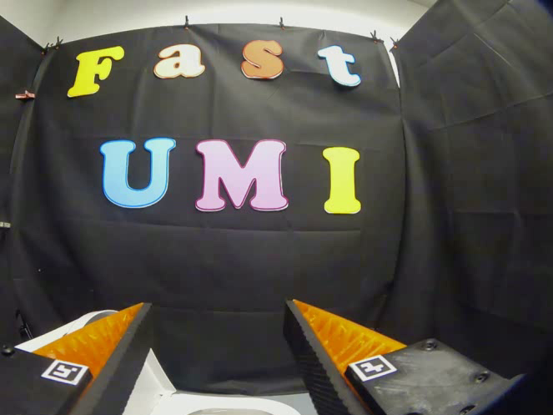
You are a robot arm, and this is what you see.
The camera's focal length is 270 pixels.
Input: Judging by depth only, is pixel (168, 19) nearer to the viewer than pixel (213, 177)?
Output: no
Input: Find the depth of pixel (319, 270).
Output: That's 1.047 meters.
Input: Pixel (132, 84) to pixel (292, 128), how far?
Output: Approximately 0.850 meters.
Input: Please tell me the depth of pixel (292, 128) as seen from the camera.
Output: About 1.149 meters.
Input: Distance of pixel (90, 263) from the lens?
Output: Its depth is about 0.919 meters.
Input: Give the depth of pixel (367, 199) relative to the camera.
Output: About 1.125 meters from the camera.
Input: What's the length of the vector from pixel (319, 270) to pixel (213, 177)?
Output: Just about 0.591 meters.
